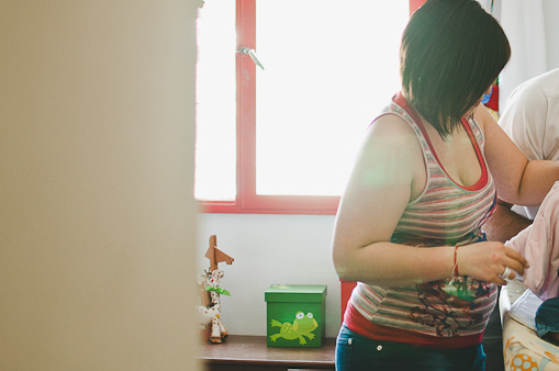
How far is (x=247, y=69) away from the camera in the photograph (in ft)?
9.55

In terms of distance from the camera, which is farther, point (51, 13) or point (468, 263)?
point (468, 263)

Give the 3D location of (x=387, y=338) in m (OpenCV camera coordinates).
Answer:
(0.19, 0.28, 1.19)

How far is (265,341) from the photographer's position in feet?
9.05

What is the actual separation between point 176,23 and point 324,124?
2663mm

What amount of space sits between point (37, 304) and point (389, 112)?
1.01 m

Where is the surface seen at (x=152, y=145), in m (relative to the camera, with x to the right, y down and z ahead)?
(-0.04, -0.01, 0.22)

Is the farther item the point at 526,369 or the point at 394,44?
the point at 394,44

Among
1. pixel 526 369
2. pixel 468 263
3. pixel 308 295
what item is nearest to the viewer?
pixel 468 263

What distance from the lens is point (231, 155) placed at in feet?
9.71

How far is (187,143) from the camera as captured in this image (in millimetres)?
237

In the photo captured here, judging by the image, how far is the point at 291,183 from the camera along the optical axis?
2938mm

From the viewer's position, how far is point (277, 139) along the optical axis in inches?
115

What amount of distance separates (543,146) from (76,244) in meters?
1.67

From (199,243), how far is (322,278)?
266 centimetres

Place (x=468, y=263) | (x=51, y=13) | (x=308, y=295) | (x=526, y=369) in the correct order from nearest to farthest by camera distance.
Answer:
(x=51, y=13) → (x=468, y=263) → (x=526, y=369) → (x=308, y=295)

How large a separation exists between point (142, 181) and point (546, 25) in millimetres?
2756

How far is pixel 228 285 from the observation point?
9.68 ft

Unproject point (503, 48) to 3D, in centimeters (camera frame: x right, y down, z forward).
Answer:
(40, -24, 114)

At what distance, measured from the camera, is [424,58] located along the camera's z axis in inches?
44.0

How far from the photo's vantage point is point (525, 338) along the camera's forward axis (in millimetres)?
1416

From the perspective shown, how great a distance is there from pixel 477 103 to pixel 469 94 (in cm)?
6
